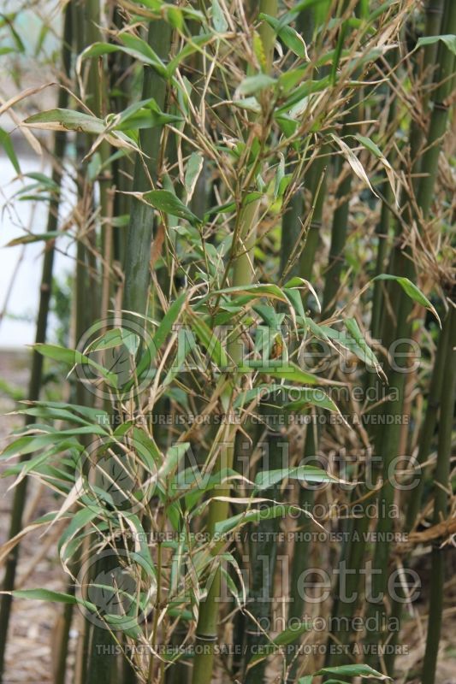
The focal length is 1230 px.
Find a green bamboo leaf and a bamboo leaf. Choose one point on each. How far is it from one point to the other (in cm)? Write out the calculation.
Green bamboo leaf: at (284, 371), depth: about 132.4 cm
Bamboo leaf: at (252, 517), depth: about 139.8 cm
Gap in the image plane: about 17.0 cm
Depth gap = 139.8 - 132.4 = 7.4 cm
Straight-line distance = sqrt(gap in the image plane^2 + depth gap^2) = sqrt(17.0^2 + 7.4^2) = 18.5 cm
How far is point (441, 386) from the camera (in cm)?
190.0
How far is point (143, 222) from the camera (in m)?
1.51
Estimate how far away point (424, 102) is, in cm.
189.2
